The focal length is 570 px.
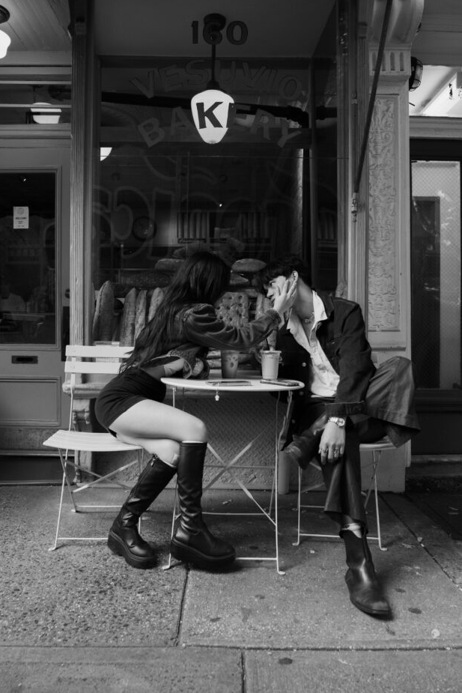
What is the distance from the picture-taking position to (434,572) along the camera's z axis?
9.95 ft

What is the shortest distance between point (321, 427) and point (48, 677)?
1.65 metres

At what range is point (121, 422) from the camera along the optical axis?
2.95 metres

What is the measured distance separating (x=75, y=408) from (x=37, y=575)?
1.51 meters

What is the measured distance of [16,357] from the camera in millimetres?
5181

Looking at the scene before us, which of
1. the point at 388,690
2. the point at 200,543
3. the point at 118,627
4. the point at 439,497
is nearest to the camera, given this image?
the point at 388,690

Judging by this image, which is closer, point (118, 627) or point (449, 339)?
point (118, 627)

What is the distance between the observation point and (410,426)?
2934mm

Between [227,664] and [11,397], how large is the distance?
3.66 meters

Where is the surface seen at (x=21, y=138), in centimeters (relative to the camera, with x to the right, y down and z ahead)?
(-192, -190, 513)

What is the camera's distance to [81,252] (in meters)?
4.40

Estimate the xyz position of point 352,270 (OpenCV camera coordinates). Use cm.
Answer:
(93, -58, 435)

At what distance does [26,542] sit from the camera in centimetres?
334

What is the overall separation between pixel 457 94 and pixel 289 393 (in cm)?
335

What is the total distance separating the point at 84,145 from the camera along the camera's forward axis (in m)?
4.40

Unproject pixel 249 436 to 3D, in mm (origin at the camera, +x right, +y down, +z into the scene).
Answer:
(144, 691, 4376)

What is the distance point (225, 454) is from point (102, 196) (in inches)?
91.4

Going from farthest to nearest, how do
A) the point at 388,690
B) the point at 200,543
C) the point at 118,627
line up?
the point at 200,543 > the point at 118,627 > the point at 388,690

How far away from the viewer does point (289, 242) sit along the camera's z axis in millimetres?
5140

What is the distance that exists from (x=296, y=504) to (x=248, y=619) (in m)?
1.59

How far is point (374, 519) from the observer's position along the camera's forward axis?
378cm

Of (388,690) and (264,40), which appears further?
(264,40)

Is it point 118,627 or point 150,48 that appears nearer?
point 118,627
